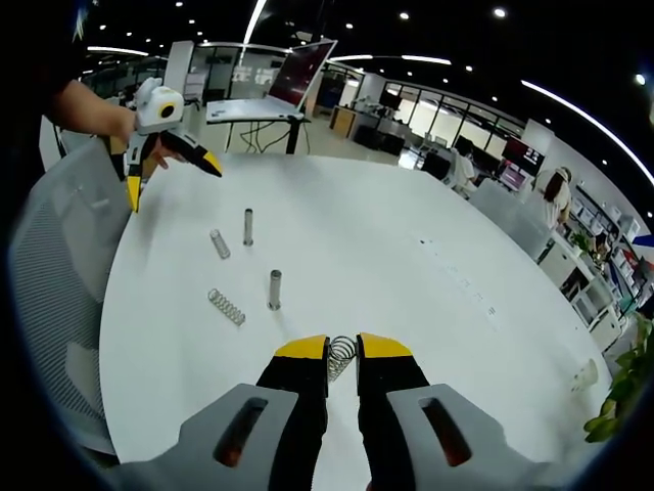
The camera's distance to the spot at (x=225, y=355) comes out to 0.174m.
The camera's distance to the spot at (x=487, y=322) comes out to 0.302m.
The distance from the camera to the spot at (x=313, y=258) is 0.324m.
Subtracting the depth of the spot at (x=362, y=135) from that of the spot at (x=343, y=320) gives -4.544m.
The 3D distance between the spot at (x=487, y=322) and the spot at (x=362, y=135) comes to 5.248m.
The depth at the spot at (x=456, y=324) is 0.285m.
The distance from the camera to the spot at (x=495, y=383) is 0.202m.
